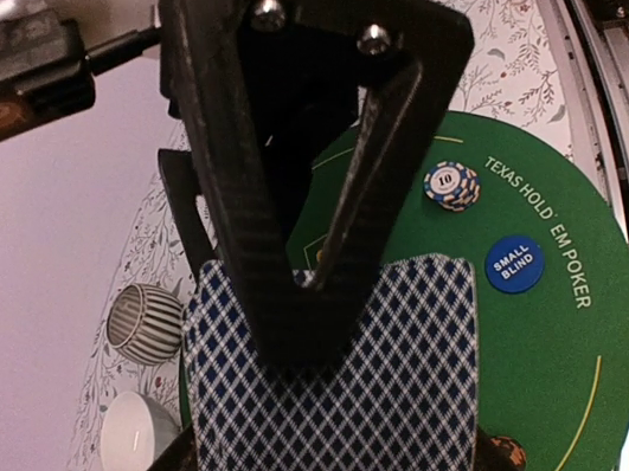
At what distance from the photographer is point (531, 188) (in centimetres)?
30.6

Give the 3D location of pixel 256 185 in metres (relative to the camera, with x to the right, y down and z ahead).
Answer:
(-0.010, -0.008, 0.066)

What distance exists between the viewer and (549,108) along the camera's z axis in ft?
1.073

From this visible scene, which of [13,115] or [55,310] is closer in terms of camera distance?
[13,115]

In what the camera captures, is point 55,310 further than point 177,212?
Yes

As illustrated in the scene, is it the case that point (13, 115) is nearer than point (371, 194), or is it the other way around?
point (371, 194)

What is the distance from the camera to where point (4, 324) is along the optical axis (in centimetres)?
49.7

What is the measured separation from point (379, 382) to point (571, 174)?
1.005 ft

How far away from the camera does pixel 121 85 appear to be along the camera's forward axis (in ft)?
2.279

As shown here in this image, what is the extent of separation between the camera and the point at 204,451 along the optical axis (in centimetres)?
6.9

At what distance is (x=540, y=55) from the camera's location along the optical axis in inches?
14.04

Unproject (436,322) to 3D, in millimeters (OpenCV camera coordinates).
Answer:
(23, 17, 74)

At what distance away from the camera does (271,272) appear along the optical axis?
0.220ft

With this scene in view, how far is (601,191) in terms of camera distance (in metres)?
0.285

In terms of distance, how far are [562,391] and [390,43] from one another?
267 mm

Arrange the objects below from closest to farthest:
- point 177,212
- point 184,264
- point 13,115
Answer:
point 13,115
point 177,212
point 184,264

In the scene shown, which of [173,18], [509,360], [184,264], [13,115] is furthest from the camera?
[184,264]

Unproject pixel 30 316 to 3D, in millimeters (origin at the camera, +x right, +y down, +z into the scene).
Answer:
(-461, 134, 536)

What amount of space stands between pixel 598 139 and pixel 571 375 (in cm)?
21.5

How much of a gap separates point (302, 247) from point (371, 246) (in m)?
0.357

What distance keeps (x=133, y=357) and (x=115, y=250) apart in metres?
0.305

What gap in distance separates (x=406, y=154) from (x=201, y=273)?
0.151ft

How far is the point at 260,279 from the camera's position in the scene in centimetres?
6.7
